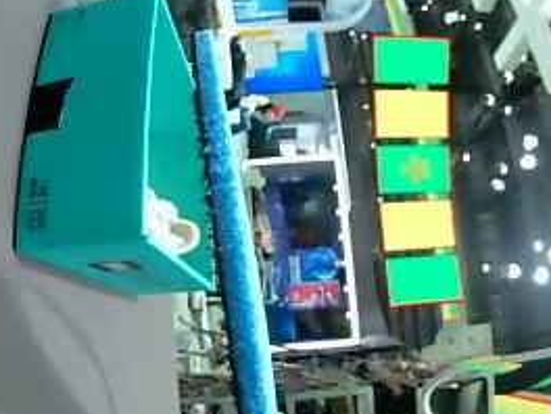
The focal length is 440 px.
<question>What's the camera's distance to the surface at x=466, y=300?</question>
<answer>It's roughly 667cm from the lens.</answer>
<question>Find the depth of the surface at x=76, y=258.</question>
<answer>Estimated at 42cm.</answer>
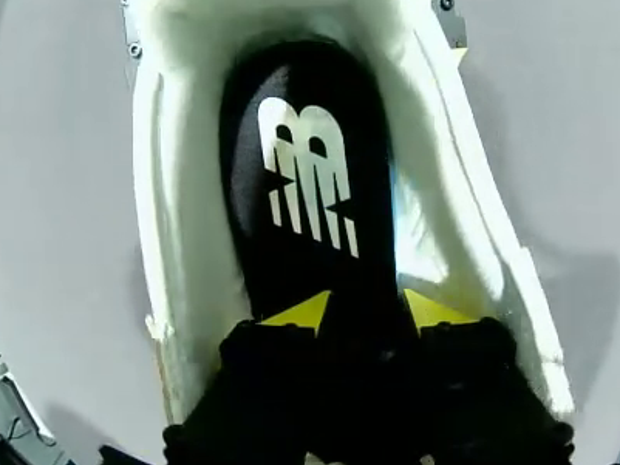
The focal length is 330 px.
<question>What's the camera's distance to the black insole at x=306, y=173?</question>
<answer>It's roughly 11cm from the lens.</answer>
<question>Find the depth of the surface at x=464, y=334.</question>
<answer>Estimated at 8cm.</answer>
